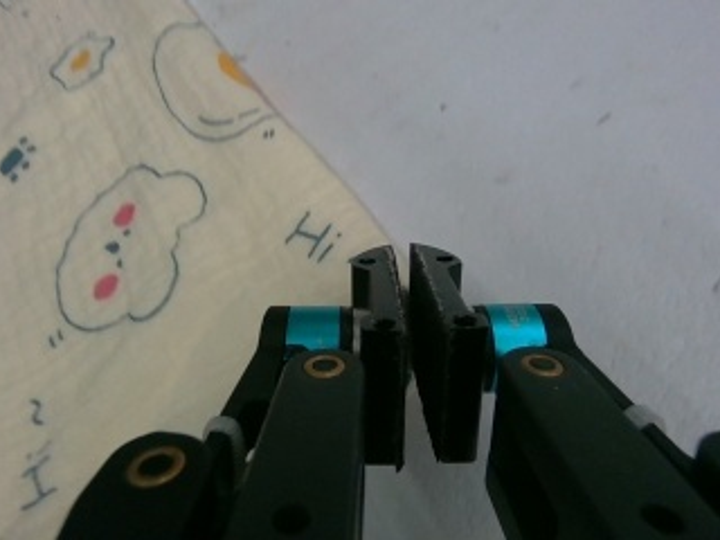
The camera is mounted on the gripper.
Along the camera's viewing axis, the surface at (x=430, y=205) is 133mm out.
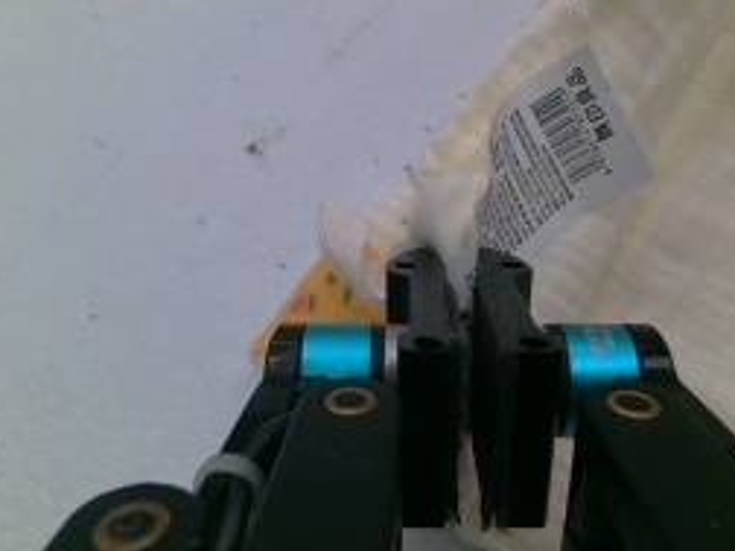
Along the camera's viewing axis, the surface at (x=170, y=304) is 171mm out.
